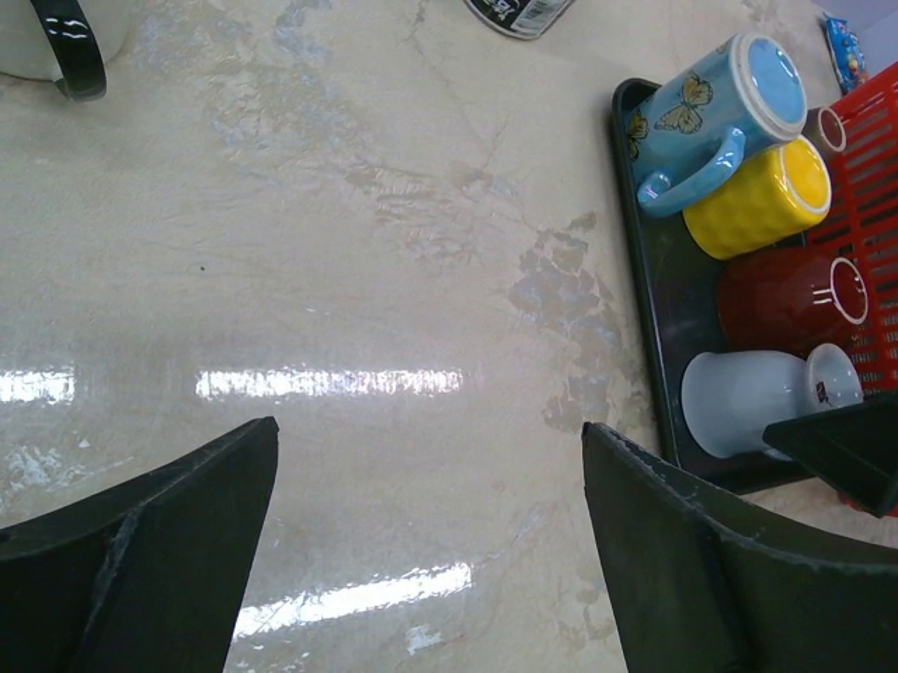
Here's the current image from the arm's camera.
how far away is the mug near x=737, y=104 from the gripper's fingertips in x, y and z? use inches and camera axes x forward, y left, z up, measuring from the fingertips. (8.4, -7.7, 7.2)
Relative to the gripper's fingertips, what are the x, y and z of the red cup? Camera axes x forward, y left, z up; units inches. (11.4, -11.0, 2.2)
